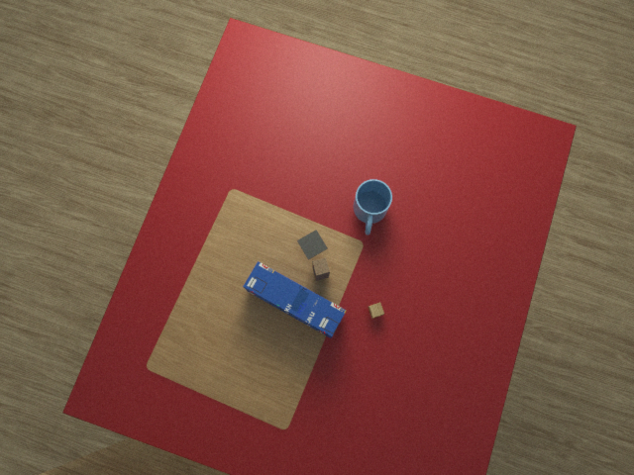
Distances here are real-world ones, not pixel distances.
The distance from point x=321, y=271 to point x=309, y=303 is 0.070 m.
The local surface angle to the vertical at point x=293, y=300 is 90°.
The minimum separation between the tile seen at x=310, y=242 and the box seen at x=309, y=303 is 0.065 m.
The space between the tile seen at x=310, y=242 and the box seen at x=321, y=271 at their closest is 0.019 m.
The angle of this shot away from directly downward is 13°.
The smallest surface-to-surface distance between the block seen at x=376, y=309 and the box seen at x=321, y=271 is 0.105 m.
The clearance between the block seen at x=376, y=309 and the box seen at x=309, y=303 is 0.052 m.
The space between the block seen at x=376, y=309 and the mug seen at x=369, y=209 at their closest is 0.146 m.
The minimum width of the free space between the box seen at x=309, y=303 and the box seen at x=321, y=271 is 0.032 m.
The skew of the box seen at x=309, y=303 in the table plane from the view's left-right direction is 29°.
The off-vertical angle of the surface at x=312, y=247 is 90°.
